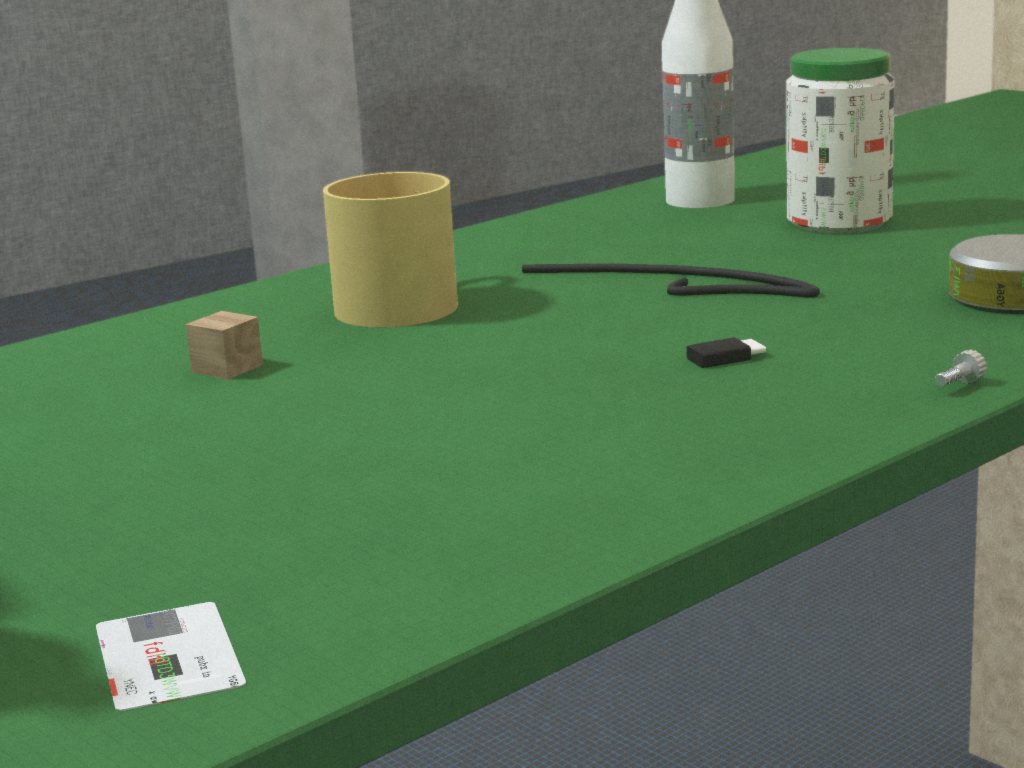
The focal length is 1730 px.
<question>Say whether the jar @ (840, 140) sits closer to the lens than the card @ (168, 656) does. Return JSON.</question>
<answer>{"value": false}</answer>
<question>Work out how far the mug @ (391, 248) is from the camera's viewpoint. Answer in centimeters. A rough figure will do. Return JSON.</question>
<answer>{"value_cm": 119}</answer>
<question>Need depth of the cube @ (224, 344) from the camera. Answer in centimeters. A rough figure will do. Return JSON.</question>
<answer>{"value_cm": 111}</answer>
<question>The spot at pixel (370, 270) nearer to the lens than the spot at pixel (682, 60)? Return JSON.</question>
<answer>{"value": true}</answer>
